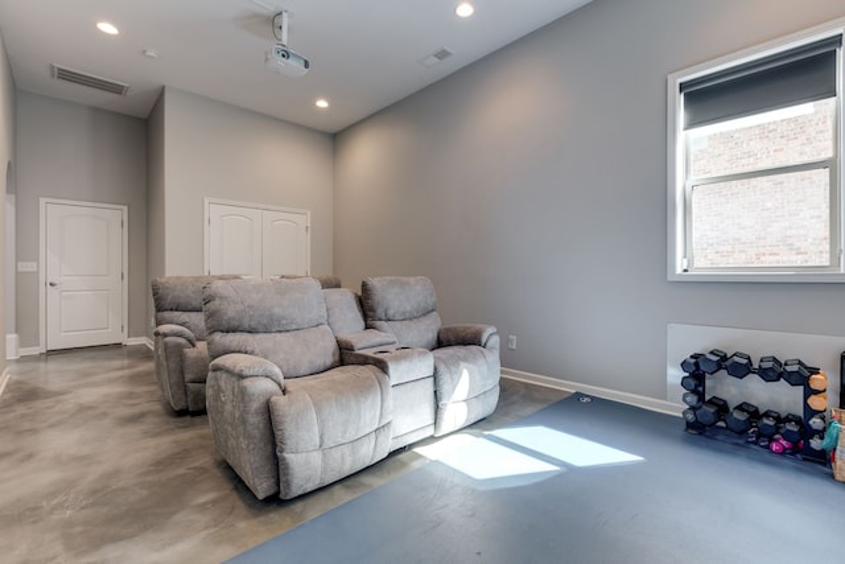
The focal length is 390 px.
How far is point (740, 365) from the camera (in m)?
2.418
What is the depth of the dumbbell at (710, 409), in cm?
247.9
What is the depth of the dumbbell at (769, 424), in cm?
228.7
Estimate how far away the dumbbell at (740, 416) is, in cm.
241.9
